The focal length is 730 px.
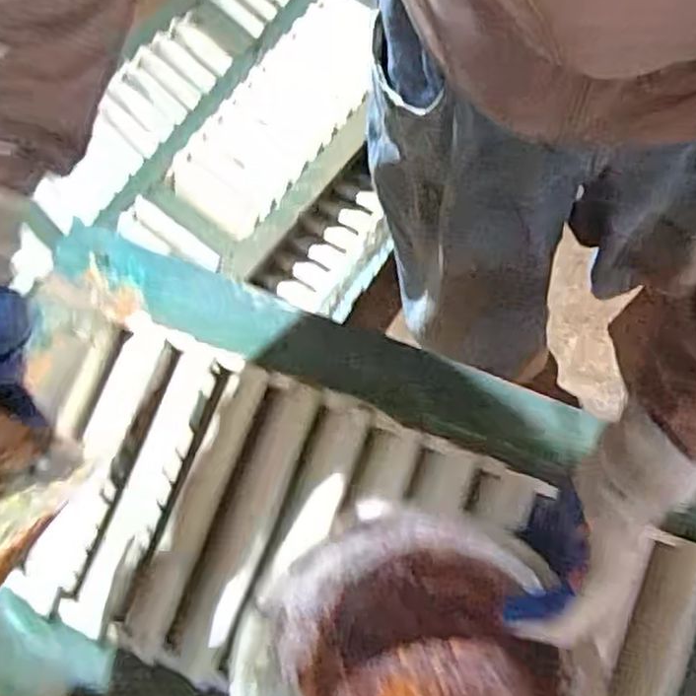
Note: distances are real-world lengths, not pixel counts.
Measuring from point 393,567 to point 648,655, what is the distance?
7.18 inches

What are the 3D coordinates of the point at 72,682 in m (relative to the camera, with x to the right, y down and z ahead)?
(-0.198, 0.243, 0.534)

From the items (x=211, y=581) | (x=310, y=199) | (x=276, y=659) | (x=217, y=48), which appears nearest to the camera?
(x=276, y=659)

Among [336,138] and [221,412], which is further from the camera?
[336,138]

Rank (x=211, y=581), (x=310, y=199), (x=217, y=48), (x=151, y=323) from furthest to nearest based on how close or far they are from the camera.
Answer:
(x=217, y=48) → (x=310, y=199) → (x=151, y=323) → (x=211, y=581)

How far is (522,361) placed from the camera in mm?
1053

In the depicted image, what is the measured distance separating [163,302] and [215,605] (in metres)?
0.229

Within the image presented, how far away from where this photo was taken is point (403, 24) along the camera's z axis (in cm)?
49.7

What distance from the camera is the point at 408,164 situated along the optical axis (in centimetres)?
60.1

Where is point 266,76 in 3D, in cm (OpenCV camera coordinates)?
(-14.4, -49.3, 137.5)

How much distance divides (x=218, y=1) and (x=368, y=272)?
65.4 cm

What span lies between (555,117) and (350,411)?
24.3 cm

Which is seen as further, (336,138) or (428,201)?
(336,138)

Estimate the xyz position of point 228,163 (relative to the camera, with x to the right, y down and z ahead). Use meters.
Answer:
(-0.207, -0.324, 1.329)

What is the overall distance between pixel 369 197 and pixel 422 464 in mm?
850

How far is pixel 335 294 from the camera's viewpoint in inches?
50.03

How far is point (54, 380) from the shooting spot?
58.8 cm

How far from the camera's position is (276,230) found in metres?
1.259

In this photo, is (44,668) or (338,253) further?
(338,253)

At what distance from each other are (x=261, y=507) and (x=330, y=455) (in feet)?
0.203

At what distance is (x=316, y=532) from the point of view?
513 millimetres

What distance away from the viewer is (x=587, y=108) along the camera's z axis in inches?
16.01

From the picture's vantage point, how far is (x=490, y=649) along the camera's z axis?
451mm
